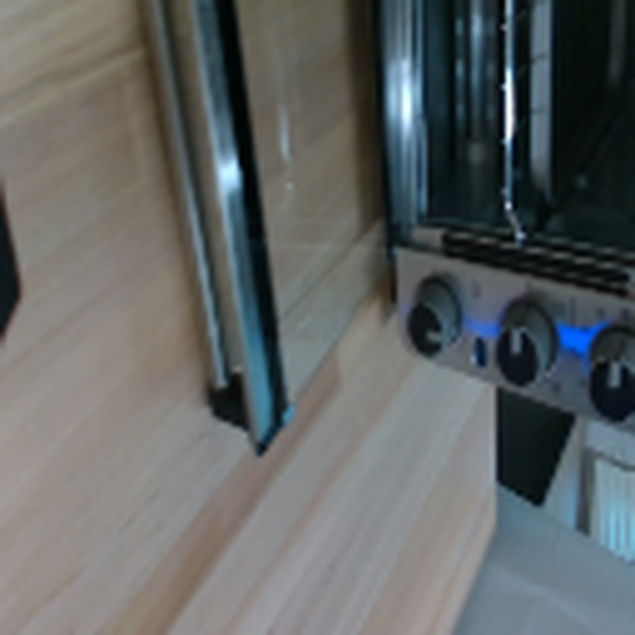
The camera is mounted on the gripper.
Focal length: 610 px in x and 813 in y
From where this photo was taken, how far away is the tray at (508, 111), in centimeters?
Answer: That's 39.7 centimeters.
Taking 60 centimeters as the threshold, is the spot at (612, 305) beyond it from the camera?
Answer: no
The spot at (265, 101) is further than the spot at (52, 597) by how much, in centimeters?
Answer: Approximately 6.4 centimeters.
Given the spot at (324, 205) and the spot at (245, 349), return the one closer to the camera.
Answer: The nearer one is the spot at (245, 349).
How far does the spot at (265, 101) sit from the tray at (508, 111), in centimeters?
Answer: The distance is about 16.0 centimeters.
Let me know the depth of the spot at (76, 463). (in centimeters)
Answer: 28.8 centimeters, roughly.
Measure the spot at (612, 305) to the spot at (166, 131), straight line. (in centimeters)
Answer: Straight line: 27.0 centimeters.
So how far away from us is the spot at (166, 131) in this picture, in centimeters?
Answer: I'd say 29.7 centimeters.
